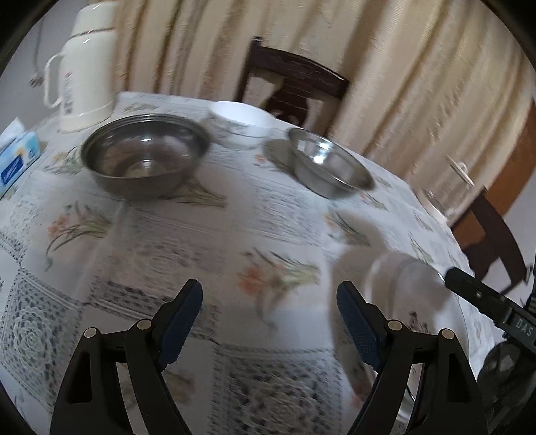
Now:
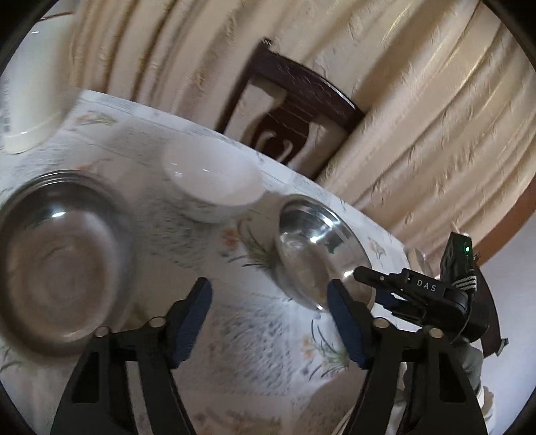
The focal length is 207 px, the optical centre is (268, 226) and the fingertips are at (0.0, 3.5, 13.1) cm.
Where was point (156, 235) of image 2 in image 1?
[210, 155]
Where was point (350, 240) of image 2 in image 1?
[348, 158]
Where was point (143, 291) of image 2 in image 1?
[205, 178]
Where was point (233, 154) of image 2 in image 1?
[254, 109]
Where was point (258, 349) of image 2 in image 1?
[290, 213]
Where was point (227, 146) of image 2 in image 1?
[248, 106]
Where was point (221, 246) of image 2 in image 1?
[254, 161]
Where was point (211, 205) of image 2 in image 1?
[246, 126]
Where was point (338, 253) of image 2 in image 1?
[341, 165]
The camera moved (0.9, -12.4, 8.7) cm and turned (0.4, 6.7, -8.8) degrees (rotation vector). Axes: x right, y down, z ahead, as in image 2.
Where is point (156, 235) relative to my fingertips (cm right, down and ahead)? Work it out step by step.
Same point in image 1: (210, 155)
Lens distortion: too large to triangulate
Depth by eye ≈ 17.9 cm
Right of the camera ≈ -10.8 cm
Down from the camera ≈ 0.9 cm
Offset = (right, down, depth) - fingertips = (-10.8, 0.9, 17.9) - (0.0, 3.5, 13.1) = (-10.8, -2.6, 4.8) cm
Between the fingers? no
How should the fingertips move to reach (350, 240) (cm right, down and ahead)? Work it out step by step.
Same point in image 1: (348, 158)
Lens distortion: too large to triangulate
Depth by eye ≈ 27.9 cm
Right of the camera ≈ 11.8 cm
Down from the camera ≈ 1.9 cm
Offset = (right, down, depth) - fingertips = (11.8, 1.9, 27.9) - (0.0, 3.5, 13.1) = (11.8, -1.6, 14.8) cm
Between the fingers? no
